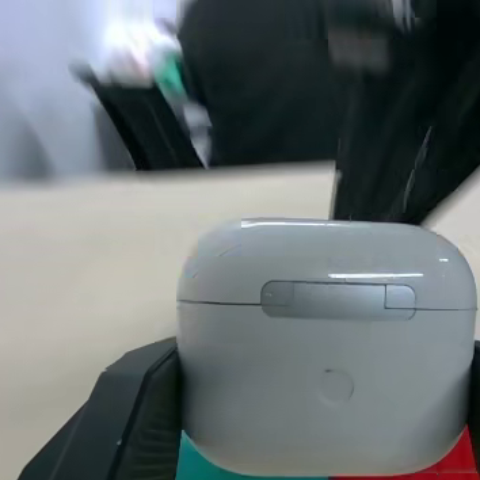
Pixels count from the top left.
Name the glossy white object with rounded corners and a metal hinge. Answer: An earbud charging case
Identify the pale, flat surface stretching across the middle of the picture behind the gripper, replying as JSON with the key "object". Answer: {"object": "table"}
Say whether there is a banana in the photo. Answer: No, there is no banana in the photo.
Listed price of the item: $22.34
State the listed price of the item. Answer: $22.34
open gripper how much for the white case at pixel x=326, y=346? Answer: 5.1 cm
